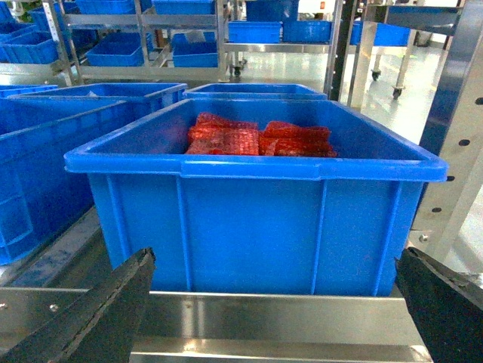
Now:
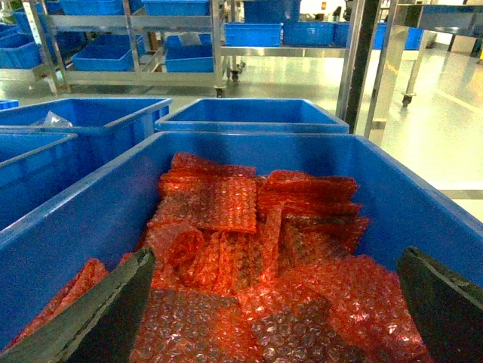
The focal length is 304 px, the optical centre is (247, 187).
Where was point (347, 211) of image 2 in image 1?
[322, 148]
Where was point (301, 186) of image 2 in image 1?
[290, 132]
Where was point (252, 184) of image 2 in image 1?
[255, 131]
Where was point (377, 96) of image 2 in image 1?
[354, 80]
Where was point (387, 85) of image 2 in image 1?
[363, 69]
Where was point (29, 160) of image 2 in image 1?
[101, 112]
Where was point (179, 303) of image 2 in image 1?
hidden
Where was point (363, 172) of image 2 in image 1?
[334, 123]
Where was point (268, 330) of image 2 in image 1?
hidden
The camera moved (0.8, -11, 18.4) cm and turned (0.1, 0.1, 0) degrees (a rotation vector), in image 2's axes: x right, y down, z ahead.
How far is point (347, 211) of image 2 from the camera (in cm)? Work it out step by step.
Same point in image 1: (322, 148)
Lens distortion: small
With the camera's turn undone = (322, 148) rotated by (-0.1, -0.1, 0) degrees = (321, 149)
Disparity in y = 149 - 211 = -62 px
Pixels from centre = 149 - 187 = -38 px
Depth = (focal length * move down - pixels from centre * move ahead) / disparity = (304 * (-11) - (-38) * 18.4) / (-62) = (-3344 - (-699.2)) / (-62) = -2644.8 / (-62) = 42.7 cm
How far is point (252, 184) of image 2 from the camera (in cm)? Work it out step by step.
Same point in image 1: (255, 131)
Lens distortion: small
With the camera's turn undone = (255, 131) rotated by (-0.1, -0.1, 0) degrees = (254, 132)
Disparity in y = 132 - 184 = -52 px
Pixels from centre = 132 - 187 = -55 px
Depth = (focal length * move down - pixels from centre * move ahead) / disparity = (304 * (-11) - (-55) * 18.4) / (-52) = (-3344 - (-1012)) / (-52) = -2332 / (-52) = 44.8 cm
